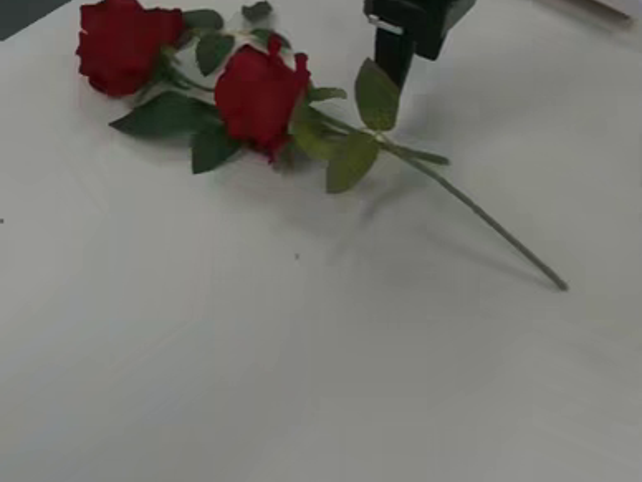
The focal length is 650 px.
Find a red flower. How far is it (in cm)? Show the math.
Position in the image: (116, 43)
Edge pixels: (107, 94), (138, 2)
Span in pixels = sqrt((138 - 107)**2 + (94 - 2)**2) = 97 px
Real span ~ 7.5 cm
Depth = focal length * real span / span in pixels = 650 * 7.5 / 97 = 50.3 cm
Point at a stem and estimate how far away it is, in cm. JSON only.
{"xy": [454, 191], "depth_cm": 53.9}
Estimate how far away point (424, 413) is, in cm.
42.4
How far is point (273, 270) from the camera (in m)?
0.47
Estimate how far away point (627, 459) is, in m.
0.43
